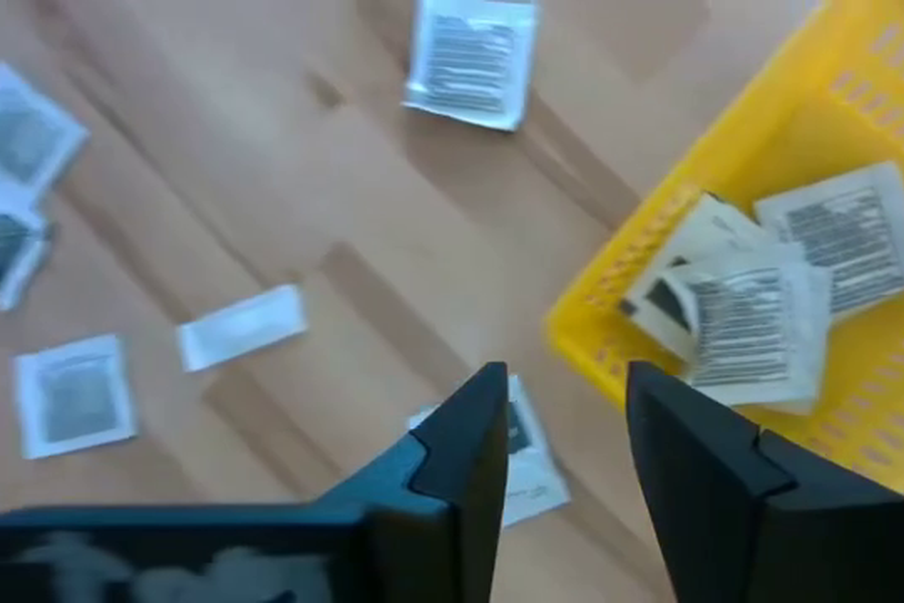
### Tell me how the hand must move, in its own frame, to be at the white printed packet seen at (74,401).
You'd move 22.7 cm left, 8.1 cm down and 12.8 cm forward.

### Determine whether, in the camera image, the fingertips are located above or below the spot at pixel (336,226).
The fingertips appear below the spot at pixel (336,226) in the camera image.

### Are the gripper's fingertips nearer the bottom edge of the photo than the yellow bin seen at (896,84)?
Yes.

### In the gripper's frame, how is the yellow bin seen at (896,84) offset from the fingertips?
Using the gripper's own axes, the move from the fingertips to the yellow bin seen at (896,84) is 11.5 cm right, 5.9 cm up and 10.3 cm forward.

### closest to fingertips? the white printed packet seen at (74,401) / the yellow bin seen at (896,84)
Should be the yellow bin.

